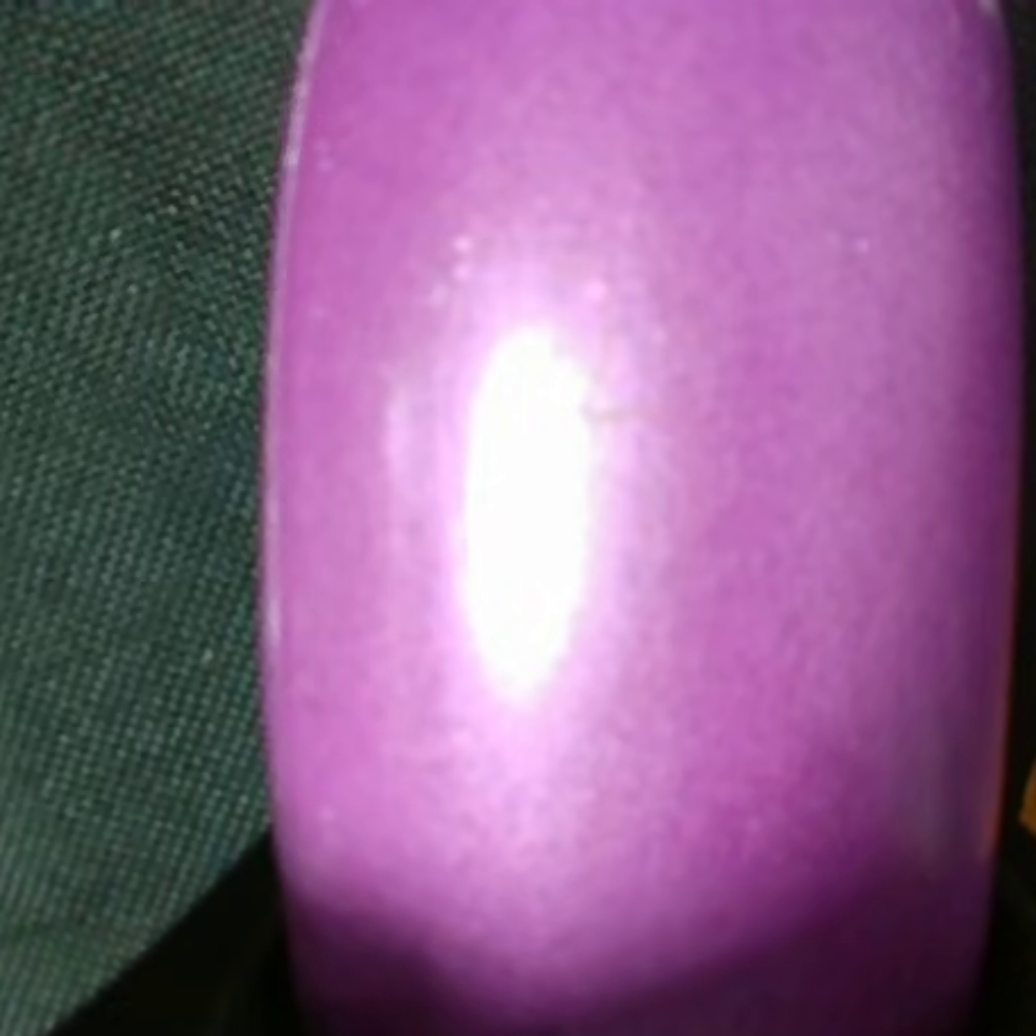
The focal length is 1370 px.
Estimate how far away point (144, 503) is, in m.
0.173
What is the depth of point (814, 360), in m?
0.077
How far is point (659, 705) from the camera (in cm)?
7.8
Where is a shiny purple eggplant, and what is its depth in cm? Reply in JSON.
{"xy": [646, 421], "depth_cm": 7.7}
